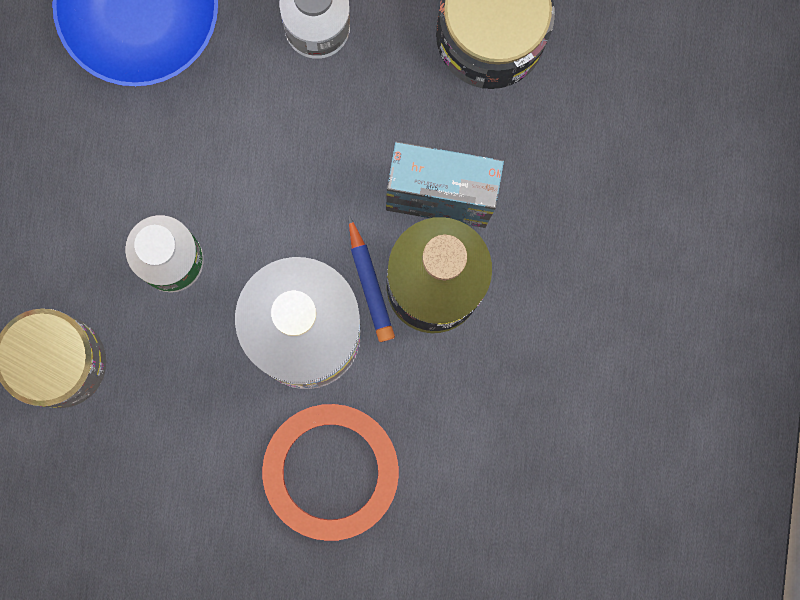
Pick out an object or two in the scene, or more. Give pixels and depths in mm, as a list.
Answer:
- can [50,359]: 1791 mm
- box [443,184]: 1751 mm

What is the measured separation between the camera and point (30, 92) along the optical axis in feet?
6.28

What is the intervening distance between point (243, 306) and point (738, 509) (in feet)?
1.57

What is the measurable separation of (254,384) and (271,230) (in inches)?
4.92

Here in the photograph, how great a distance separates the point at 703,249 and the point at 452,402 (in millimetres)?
238

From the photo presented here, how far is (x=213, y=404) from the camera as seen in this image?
190.0 cm

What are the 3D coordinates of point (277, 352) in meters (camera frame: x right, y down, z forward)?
(-0.085, 0.036, 1.641)

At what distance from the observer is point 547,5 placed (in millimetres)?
1802

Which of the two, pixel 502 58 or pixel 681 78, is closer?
pixel 502 58

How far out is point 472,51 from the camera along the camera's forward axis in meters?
1.80

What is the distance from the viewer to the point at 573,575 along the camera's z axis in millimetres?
1896

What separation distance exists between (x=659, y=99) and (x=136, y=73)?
0.42 m

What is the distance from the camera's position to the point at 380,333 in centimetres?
189.3

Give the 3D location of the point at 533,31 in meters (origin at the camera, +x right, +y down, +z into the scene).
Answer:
(0.102, -0.204, 1.800)

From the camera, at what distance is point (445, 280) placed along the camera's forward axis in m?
1.63

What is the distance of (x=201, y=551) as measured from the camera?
1893 mm
